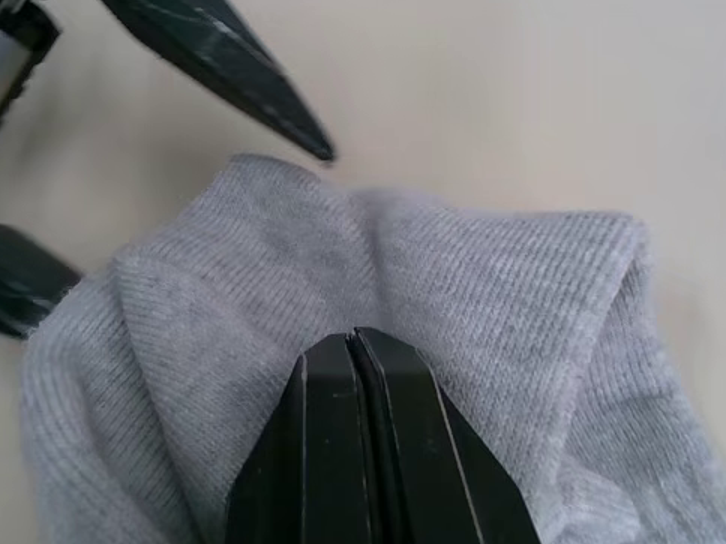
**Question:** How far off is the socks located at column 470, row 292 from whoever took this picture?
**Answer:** Approx. 9 centimeters

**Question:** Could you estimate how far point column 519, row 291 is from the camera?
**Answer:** Approx. 9 centimeters

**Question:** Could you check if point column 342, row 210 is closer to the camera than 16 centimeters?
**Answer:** Yep

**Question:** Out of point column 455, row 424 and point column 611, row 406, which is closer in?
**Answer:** Point column 455, row 424

